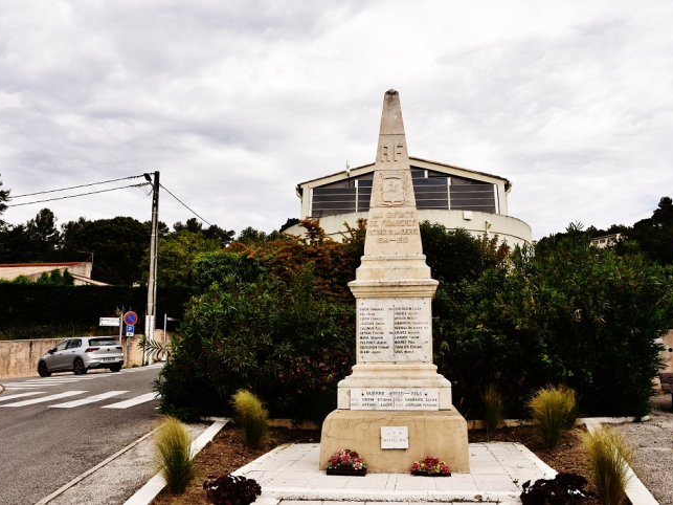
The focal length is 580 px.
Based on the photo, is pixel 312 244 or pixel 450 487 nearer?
pixel 450 487

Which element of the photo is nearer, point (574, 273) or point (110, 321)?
point (574, 273)

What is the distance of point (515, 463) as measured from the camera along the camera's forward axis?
22.4 ft

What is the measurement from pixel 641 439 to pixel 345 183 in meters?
23.0

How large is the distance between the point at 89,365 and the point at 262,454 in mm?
15950

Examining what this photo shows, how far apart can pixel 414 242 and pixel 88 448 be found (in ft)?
17.1

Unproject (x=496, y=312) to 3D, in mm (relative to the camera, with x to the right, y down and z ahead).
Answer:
(2641, 992, 9505)

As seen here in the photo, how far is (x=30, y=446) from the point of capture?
8086 millimetres

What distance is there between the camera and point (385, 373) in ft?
23.2

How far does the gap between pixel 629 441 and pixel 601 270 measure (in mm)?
2940

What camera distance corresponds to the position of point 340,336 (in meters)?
9.69

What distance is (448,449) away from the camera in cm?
659

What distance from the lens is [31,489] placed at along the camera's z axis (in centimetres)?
612

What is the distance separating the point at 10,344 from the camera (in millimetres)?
24155

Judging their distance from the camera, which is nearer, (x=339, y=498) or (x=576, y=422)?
(x=339, y=498)

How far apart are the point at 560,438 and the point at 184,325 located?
6193 mm

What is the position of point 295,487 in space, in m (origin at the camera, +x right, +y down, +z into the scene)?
(-0.41, 2.37, 5.86)

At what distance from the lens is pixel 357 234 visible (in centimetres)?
1755

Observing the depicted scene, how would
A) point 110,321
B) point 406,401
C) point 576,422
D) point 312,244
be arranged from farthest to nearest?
1. point 110,321
2. point 312,244
3. point 576,422
4. point 406,401

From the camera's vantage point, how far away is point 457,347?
9.56 meters

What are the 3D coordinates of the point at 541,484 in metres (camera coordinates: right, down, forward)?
(1.84, 2.08, 5.16)

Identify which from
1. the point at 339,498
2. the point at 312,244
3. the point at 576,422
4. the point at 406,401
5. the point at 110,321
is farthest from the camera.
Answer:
the point at 110,321

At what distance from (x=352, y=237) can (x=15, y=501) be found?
12.8 meters
